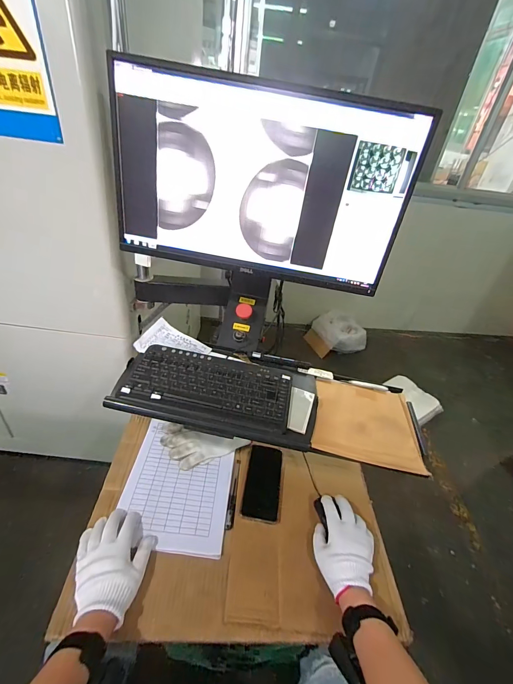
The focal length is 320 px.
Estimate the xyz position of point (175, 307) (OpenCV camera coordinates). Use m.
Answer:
(-0.385, -0.166, 1.501)

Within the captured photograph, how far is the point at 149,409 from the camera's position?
1.871 ft

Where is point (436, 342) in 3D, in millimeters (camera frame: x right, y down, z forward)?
(1307, 2, 2297)

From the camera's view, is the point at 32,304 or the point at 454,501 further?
the point at 454,501

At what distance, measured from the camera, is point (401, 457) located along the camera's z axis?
56.5 cm

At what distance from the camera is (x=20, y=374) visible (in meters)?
1.08

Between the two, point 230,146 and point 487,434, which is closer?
point 230,146

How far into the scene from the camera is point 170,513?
0.61 m

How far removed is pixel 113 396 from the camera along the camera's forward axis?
589 millimetres

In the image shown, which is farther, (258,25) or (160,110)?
(258,25)

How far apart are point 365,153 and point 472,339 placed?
2.17 metres

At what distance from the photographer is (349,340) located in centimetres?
202.0

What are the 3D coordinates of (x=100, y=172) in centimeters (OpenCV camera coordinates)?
(-32.6, -35.4, 65.8)

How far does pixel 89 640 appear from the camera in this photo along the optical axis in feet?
1.36

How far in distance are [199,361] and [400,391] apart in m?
0.45

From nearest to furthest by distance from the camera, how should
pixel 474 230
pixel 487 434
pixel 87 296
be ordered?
pixel 87 296 → pixel 487 434 → pixel 474 230

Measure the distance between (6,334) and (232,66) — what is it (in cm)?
152.9

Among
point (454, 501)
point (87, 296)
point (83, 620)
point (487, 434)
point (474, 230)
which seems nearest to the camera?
point (83, 620)

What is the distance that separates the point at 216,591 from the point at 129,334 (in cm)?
64.1

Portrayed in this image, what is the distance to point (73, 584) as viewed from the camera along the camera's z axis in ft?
1.66

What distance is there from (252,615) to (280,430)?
0.29 meters

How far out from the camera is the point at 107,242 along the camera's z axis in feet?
2.41

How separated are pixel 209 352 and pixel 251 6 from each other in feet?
5.12
